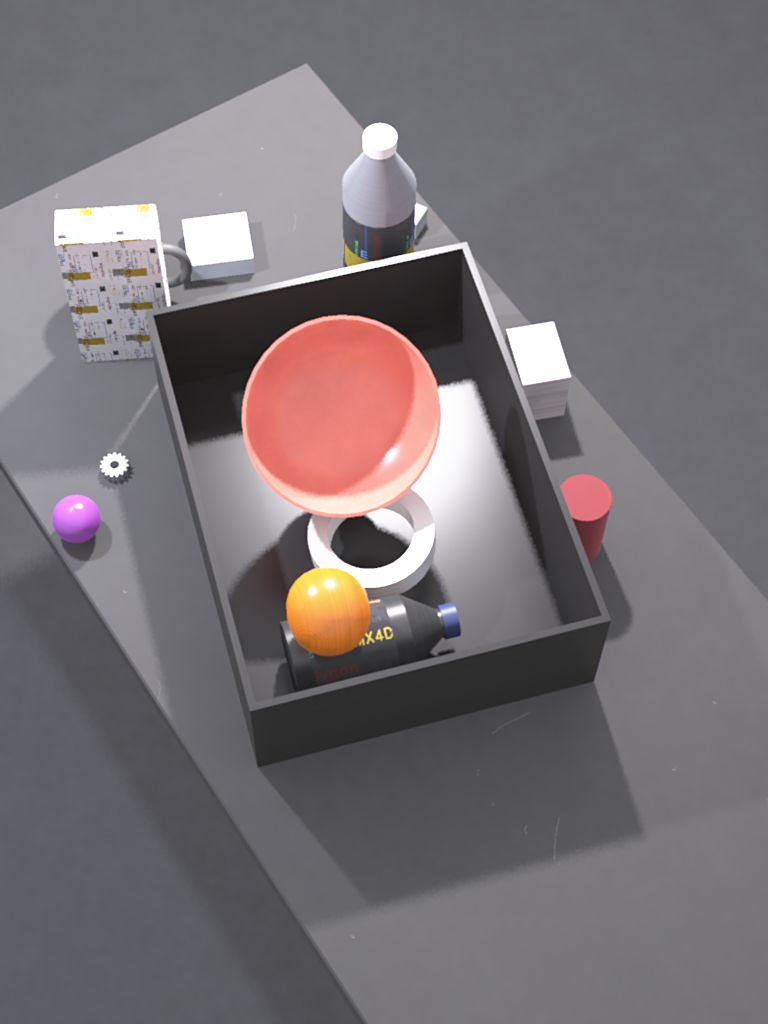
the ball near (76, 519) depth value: 1.56m
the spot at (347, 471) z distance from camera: 1.56m
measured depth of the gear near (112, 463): 1.63m
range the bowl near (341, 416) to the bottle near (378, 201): 0.20m
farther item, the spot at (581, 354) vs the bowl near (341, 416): The spot at (581, 354)
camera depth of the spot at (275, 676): 1.53m
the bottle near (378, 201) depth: 1.60m
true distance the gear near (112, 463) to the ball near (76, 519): 0.09m
